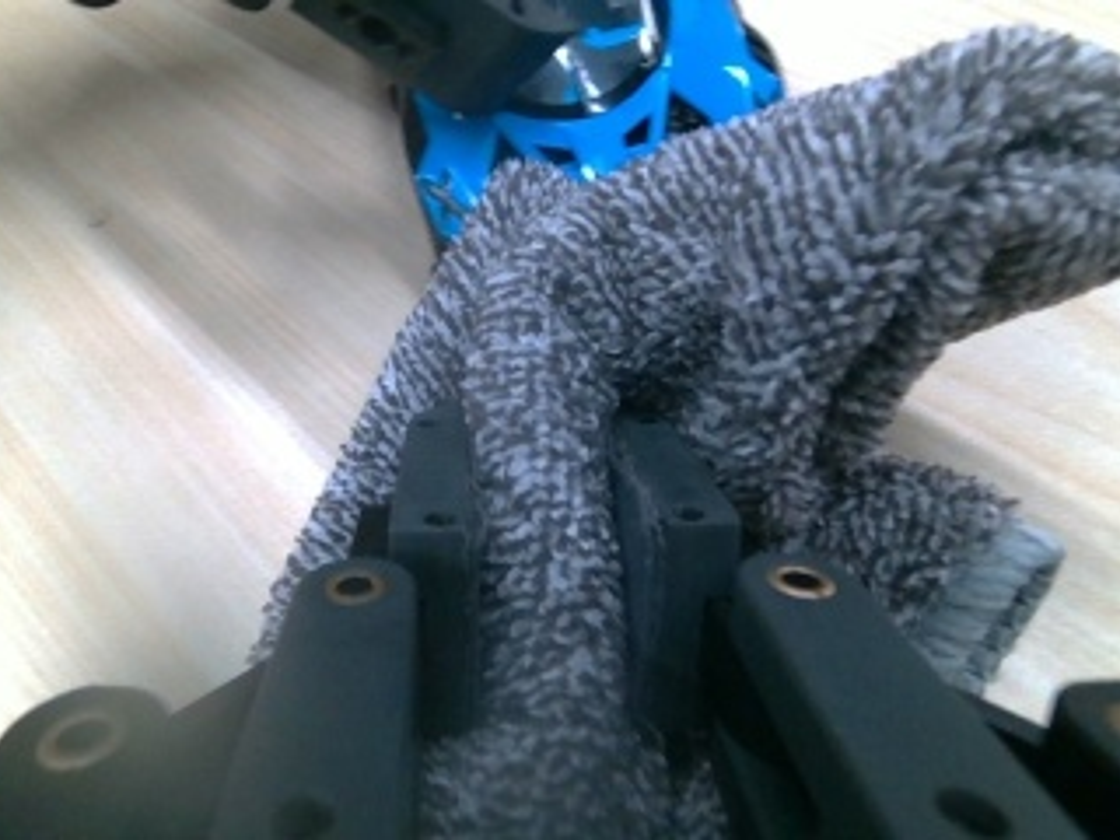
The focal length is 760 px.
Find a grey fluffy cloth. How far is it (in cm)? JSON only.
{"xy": [736, 288], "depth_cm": 8.1}
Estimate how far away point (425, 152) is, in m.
0.133
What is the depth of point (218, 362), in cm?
15.2
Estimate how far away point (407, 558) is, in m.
0.069
